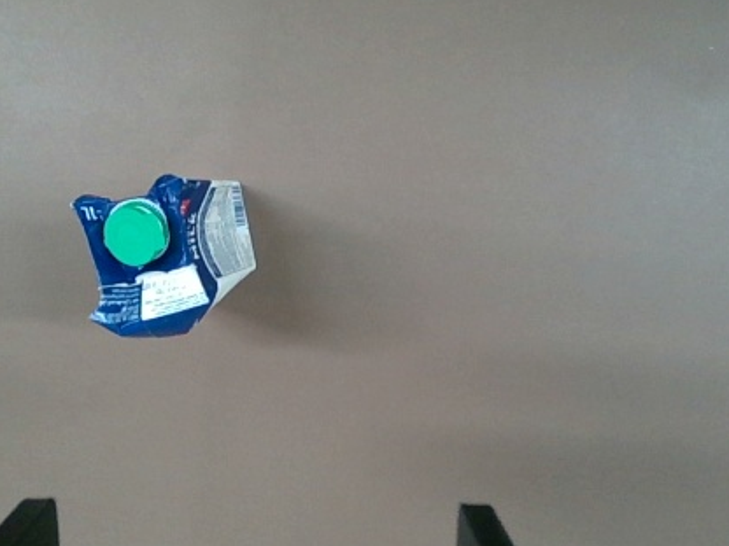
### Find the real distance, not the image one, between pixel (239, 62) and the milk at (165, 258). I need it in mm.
236 mm

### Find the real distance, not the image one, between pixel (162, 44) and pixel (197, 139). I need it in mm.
77 mm

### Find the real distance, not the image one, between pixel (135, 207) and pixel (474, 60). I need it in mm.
306 mm

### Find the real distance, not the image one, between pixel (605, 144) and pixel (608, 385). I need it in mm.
192 mm

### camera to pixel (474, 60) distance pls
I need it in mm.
526 mm

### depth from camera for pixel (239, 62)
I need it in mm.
517 mm

